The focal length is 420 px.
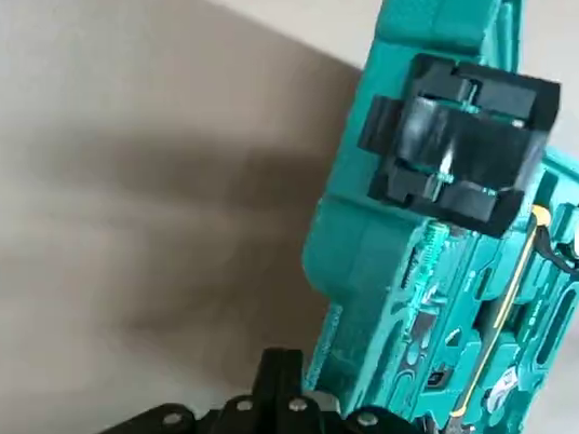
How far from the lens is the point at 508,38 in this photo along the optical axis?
16.3 centimetres

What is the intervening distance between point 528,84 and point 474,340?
1.194 ft

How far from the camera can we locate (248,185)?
0.272 metres

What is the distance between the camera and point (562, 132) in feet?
1.402

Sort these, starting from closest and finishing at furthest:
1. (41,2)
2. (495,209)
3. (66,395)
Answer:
(495,209), (41,2), (66,395)

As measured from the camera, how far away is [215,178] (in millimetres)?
260

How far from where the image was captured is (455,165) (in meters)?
0.116

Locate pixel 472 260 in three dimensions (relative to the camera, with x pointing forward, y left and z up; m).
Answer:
(0.365, -0.163, -0.039)

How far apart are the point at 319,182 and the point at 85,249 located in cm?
15.3

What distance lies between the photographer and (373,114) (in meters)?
0.132

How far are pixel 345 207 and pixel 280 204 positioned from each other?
149 mm

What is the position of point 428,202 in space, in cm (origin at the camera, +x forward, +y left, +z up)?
(11.9, -4.0, 0.4)

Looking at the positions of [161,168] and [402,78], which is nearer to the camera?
[402,78]

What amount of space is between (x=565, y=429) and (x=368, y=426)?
2.614ft

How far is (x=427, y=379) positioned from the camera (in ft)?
1.229

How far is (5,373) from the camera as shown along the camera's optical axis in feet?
0.765

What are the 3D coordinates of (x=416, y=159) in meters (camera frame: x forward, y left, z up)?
(0.121, -0.037, 0.017)

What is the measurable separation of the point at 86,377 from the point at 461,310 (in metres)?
0.314

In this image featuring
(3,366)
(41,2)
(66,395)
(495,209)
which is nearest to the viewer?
(495,209)

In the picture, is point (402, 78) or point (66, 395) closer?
point (402, 78)

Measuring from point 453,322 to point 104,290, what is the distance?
300mm

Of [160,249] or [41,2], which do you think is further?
[160,249]

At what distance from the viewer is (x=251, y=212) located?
0.909ft
